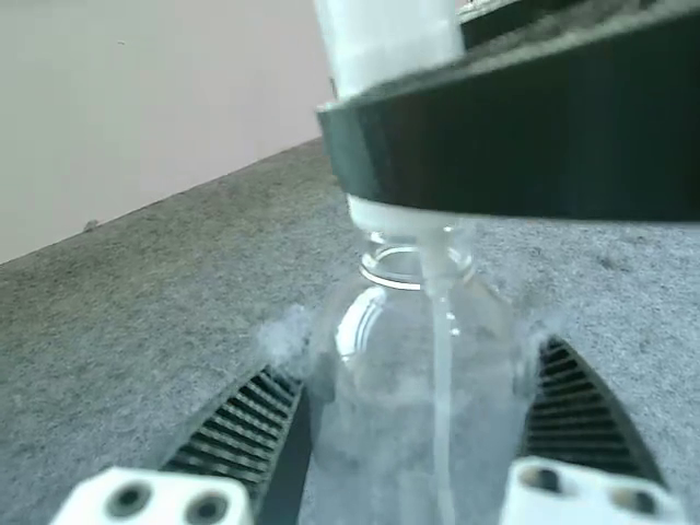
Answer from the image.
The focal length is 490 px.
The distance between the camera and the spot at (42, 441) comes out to 26.8 cm.
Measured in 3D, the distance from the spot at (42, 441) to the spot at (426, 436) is 25.1 cm.
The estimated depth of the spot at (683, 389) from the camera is 27.0 cm.
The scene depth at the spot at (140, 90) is 45.9 cm.
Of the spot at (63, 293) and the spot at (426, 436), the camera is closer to the spot at (426, 436).
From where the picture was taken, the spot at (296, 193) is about 51.6 cm away.
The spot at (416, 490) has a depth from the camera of 11.1 cm.
